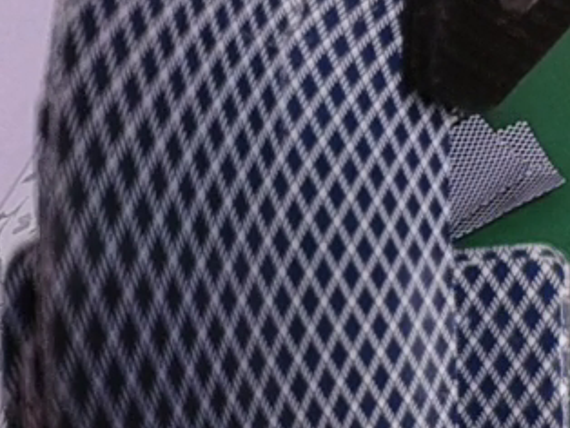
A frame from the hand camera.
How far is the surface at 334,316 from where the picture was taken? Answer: 2.5 inches.
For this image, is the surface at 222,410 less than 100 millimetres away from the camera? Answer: Yes.
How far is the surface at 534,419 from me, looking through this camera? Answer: 2.7 inches.
